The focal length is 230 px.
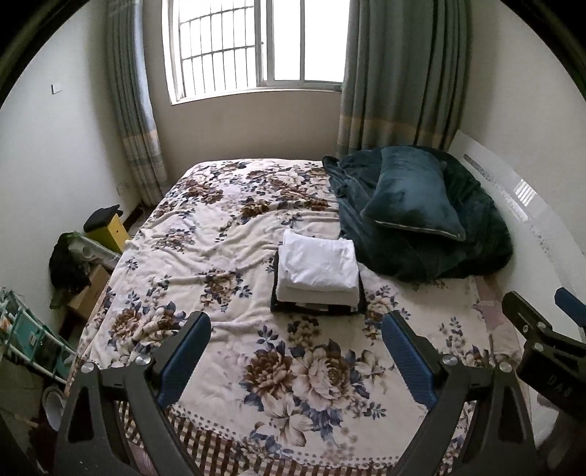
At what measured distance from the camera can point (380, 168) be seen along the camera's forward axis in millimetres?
1034

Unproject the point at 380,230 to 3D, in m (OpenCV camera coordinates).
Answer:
(0.323, -0.064, 0.815)

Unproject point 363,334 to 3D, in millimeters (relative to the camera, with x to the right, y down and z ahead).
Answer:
(217, 282, 659)

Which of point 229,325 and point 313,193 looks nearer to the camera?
point 229,325

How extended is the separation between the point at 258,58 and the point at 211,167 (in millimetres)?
948

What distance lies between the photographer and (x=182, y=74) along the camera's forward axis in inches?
52.14

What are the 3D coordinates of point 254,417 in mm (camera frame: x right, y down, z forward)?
(-109, 450, 455)

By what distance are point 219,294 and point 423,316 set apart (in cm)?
73.2

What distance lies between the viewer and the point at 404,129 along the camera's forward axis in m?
1.329

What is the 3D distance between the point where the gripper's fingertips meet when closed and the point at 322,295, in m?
0.518

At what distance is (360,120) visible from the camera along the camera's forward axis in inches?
52.05

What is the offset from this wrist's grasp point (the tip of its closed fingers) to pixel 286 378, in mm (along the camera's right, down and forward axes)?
(-26, 336, 421)

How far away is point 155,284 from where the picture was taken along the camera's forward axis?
29.46 inches

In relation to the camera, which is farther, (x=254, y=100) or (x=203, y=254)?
(x=254, y=100)

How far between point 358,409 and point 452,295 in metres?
0.586

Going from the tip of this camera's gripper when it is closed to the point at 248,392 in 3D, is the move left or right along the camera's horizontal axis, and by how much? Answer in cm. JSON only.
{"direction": "left", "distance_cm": 13.0}

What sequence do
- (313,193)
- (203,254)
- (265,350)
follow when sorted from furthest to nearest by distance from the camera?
(313,193) > (203,254) > (265,350)

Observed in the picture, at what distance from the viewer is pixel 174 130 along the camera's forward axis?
5.080 ft

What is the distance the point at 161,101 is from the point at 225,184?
112.6cm

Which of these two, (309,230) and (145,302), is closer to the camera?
(145,302)

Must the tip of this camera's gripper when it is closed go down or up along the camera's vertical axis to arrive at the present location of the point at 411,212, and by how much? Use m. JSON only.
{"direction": "up", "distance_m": 0.159}

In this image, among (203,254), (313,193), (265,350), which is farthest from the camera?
(313,193)

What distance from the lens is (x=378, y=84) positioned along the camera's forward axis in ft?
3.689

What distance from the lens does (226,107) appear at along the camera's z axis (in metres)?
1.423

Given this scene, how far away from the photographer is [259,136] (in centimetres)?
159.5

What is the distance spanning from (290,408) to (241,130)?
178.3 cm

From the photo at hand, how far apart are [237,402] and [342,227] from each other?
79.2 centimetres
